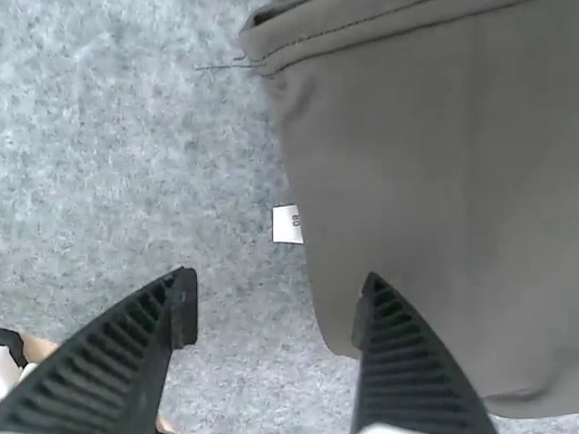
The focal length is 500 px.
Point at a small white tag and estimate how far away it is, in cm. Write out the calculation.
Pixel: (287, 224)
Endpoints: (287, 205), (287, 243)
Size in the image = 243 - 205 = 38 px
Real size ≈ 1.5 cm
Distance from the camera = focal length · real size / size in the image = 500 · 1.5 / 38 = 19.7 cm
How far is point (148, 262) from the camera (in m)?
0.231
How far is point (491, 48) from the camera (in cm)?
15.0
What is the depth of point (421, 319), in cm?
11.0
